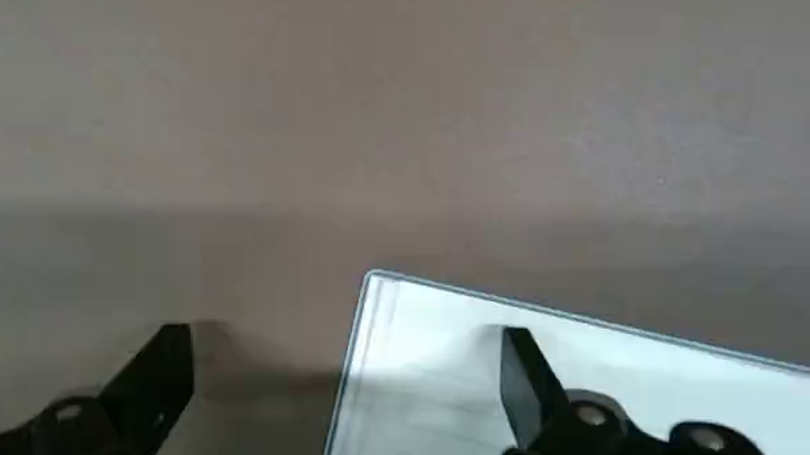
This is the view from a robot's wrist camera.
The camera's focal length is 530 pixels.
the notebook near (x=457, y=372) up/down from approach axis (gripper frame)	Down: 5 mm.
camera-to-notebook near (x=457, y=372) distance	144 mm.
